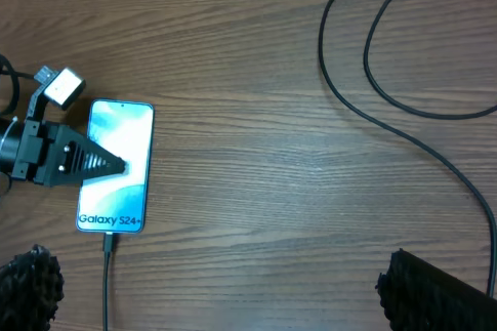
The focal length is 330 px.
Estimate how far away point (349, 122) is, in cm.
38.7
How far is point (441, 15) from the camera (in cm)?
39.0
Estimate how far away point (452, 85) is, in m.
0.37
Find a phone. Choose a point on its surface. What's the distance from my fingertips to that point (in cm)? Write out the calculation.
Where the fingertips would meet: at (226, 267), depth ≈ 9.5 cm
Phone: at (120, 129), depth ≈ 41.5 cm
Forward = object depth − fingertip depth = 41.5 − 9.5 = 32.0 cm
Right of the fingertips ≈ -13.4 cm
Down from the fingertips ≈ -5.4 cm
Distance = √(forward² + right² + down²) = √(32.0² + (-13.4)² + (-5.4)²) = 35.1 cm
